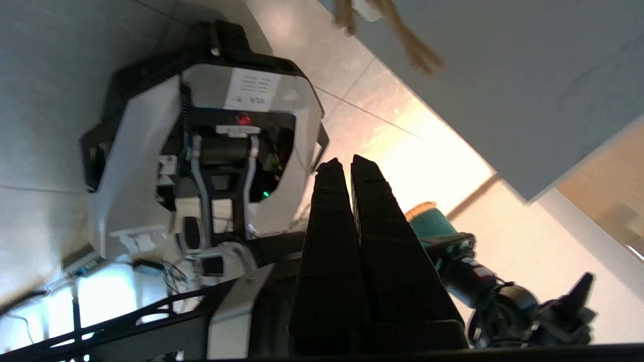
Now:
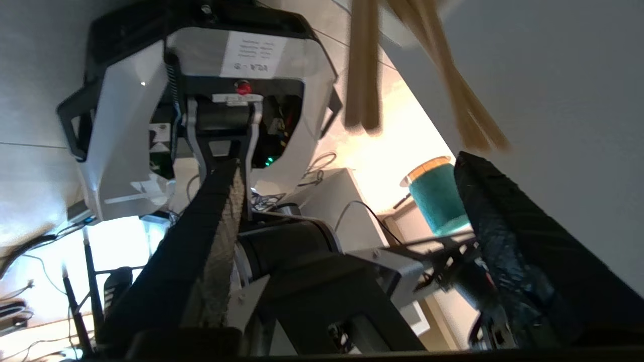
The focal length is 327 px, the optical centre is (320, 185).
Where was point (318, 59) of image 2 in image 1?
[306, 94]
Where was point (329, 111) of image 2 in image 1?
[318, 146]
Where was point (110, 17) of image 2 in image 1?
[130, 67]
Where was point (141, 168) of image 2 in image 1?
[147, 199]
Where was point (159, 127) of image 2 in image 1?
[166, 159]
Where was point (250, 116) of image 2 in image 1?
[248, 150]
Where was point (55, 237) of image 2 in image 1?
[45, 293]
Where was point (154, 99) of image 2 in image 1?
[166, 129]
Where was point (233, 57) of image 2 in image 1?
[235, 91]
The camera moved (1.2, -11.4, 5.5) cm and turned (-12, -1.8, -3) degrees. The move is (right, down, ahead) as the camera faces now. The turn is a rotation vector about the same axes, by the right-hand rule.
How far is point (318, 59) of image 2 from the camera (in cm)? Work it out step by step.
Match in image 1: (306, 94)
Lens distortion: small
Without the rotation = (306, 94) rotated by (12, 1.8, 3) degrees = (323, 14)
Parallax in y = 14 - 59 = -45 px
Pixels from centre = 14 - 185 = -171 px
Depth = (focal length * move down - pixels from centre * move ahead) / parallax = (327 * (-11.4) - (-171) * 5.5) / (-45) = (-3727.8 - (-940.5)) / (-45) = -2787.3 / (-45) = 61.9 cm
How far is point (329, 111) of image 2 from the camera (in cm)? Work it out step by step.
Match in image 1: (318, 146)
Lens distortion: small
Without the rotation = (318, 146) rotated by (12, 1.8, 3) degrees = (332, 74)
Parallax in y = 74 - 111 = -37 px
Pixels from centre = 74 - 185 = -111 px
Depth = (focal length * move down - pixels from centre * move ahead) / parallax = (327 * (-11.4) - (-111) * 5.5) / (-37) = (-3727.8 - (-610.5)) / (-37) = -3117.3 / (-37) = 84.3 cm
